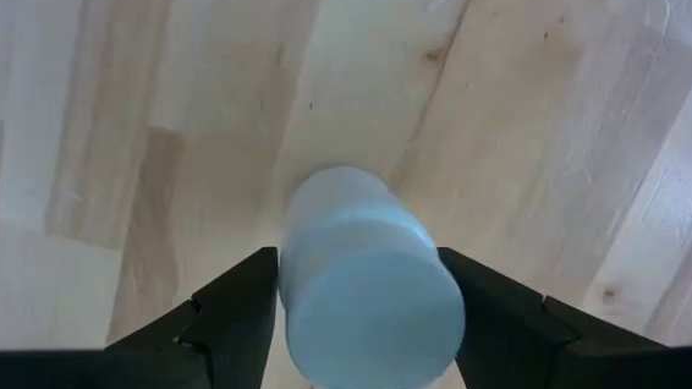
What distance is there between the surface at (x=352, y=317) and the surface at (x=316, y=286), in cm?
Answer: 0.9cm
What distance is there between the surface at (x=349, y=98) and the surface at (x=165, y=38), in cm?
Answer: 6.2cm
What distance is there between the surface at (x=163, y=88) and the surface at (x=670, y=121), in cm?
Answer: 17.8cm
